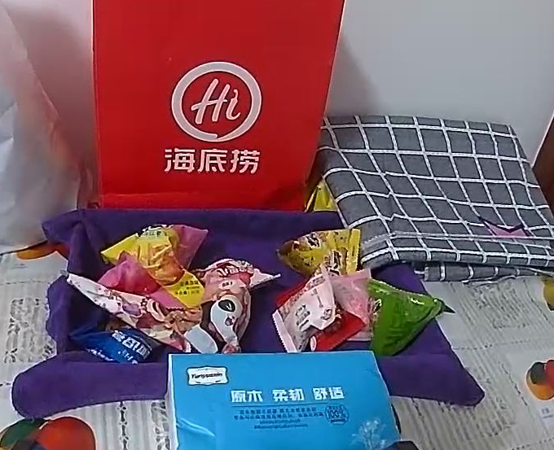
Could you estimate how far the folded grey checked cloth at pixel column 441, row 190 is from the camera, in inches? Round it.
~24 in
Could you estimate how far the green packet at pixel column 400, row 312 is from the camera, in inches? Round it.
~16 in
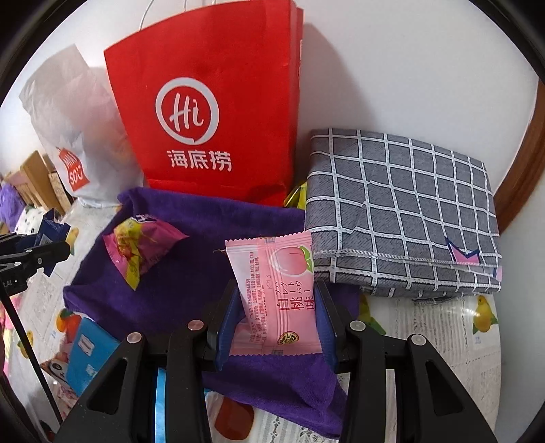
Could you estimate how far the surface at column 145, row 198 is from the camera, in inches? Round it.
~11 in
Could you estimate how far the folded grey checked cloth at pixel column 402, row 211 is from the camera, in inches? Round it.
~9 in
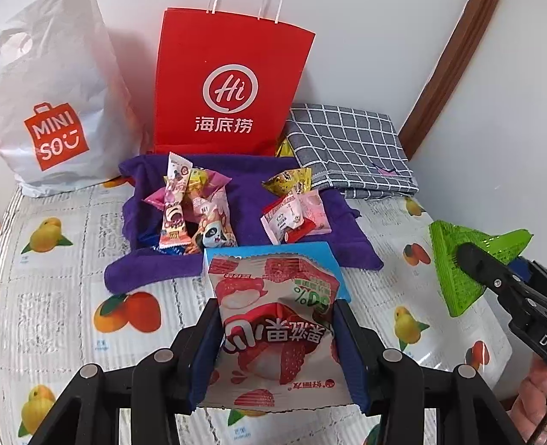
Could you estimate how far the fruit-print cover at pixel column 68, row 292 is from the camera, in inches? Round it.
~9 in
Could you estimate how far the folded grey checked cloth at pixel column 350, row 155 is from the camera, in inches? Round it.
~21 in
